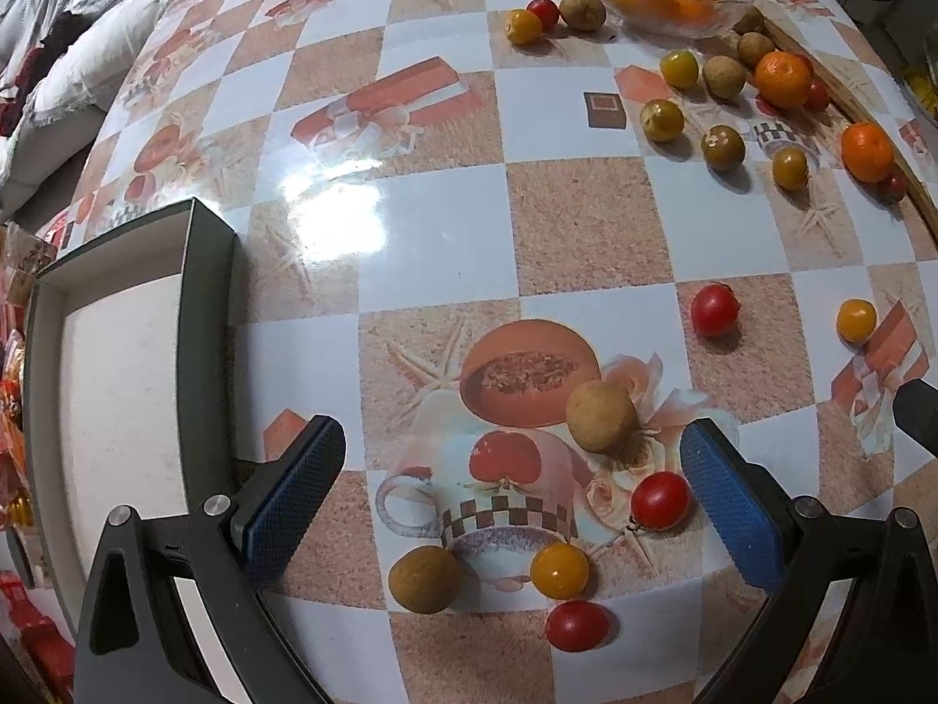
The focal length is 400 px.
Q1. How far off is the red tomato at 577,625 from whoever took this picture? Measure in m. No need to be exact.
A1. I'd estimate 0.11 meters.

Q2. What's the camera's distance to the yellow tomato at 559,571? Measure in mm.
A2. Close to 117 millimeters.

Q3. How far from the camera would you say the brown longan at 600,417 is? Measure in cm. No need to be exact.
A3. Close to 13 centimeters.

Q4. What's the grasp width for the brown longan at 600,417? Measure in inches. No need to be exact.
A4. Approximately 1 inch.

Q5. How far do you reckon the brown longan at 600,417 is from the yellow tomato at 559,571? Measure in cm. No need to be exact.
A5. ~6 centimeters

